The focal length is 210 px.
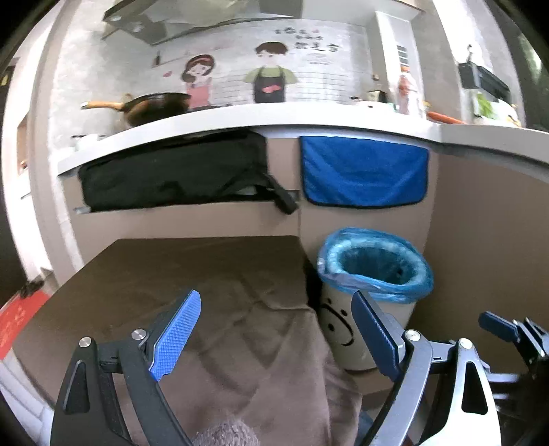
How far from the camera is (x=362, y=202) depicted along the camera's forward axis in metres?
0.49

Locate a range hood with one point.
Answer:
[191,16]

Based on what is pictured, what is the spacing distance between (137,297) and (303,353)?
30.5 centimetres

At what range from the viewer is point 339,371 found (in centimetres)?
28.2

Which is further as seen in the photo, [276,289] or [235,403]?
[276,289]

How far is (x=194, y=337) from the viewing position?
9.90 inches

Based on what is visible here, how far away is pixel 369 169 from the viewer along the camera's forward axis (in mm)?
464

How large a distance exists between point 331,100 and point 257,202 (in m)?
0.76

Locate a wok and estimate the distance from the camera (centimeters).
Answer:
[150,107], 59.7 centimeters

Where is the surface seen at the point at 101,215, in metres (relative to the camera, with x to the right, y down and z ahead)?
(-0.616, -0.058, 0.560)

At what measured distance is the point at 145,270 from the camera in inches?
16.02

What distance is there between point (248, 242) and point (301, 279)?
19.4 cm

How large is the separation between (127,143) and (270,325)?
58.2cm

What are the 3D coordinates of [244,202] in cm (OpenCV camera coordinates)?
(-7.7, -7.5, 52.7)

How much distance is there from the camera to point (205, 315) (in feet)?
0.96

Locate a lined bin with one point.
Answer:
[371, 273]

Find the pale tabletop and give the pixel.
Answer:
(239, 116)

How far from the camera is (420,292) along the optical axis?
317 mm

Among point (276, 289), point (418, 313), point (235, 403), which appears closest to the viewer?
point (235, 403)

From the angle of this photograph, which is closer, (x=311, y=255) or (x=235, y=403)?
(x=235, y=403)

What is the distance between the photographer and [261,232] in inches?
21.82
